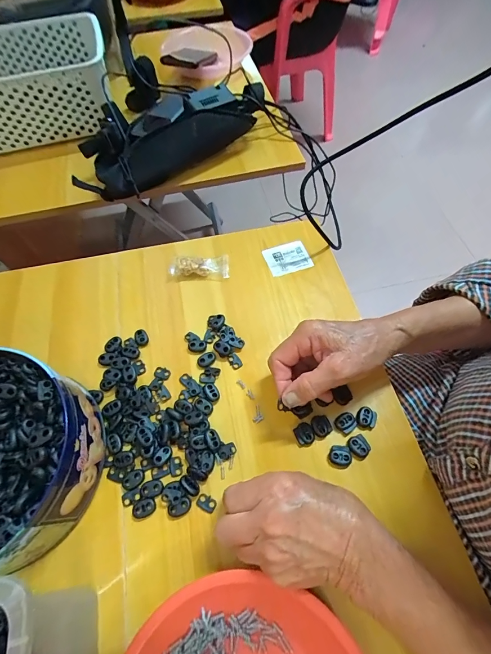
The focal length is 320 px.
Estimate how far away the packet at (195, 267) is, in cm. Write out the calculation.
Endpoints: (169, 268), (229, 267)
Physical span ≈ 8.1 cm
Span in pixels = √((229 - 169)² + (268 - 267)²) = 60 px
Distance = focal length × physical span / span in pixels = 320 × 8.1 / 60 = 43.2 cm
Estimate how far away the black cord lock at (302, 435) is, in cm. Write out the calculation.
Endpoints: (299, 423), (309, 446)
Physical span ≈ 2.6 cm
Span in pixels = √((309 - 299)² + (446 - 423)²) = 25 px
Distance = focal length × physical span / span in pixels = 320 × 2.6 / 25 = 33.3 cm
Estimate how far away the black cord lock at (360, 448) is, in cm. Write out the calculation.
Endpoints: (351, 437), (365, 458)
Physical span ≈ 2.6 cm
Span in pixels = √((365 - 351)² + (458 - 437)²) = 25 px
Distance = focal length × physical span / span in pixels = 320 × 2.6 / 25 = 33.3 cm
